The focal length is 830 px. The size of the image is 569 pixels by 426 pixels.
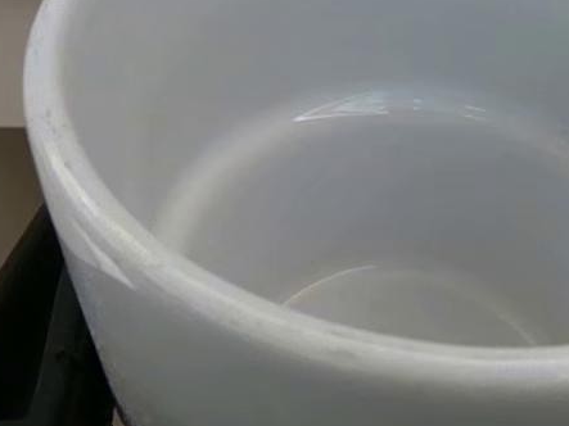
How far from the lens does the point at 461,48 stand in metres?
0.128

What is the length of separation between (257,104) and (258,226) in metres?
0.019

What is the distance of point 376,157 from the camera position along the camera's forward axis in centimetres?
13.6

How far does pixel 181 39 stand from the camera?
4.39 inches

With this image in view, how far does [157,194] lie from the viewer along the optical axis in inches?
4.59

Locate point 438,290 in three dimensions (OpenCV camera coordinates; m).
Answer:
(0.025, 0.013, 0.136)

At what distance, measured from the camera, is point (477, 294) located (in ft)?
0.446

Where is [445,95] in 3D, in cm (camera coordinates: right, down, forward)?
(2.6, -1.9, 13.3)

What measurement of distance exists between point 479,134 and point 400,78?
16 mm

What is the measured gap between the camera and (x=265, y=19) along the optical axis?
120mm

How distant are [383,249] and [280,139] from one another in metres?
0.026

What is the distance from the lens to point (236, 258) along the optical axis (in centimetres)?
12.9

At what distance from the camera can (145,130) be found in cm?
11.1

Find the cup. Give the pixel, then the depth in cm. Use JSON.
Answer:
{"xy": [460, 170], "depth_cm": 13.5}
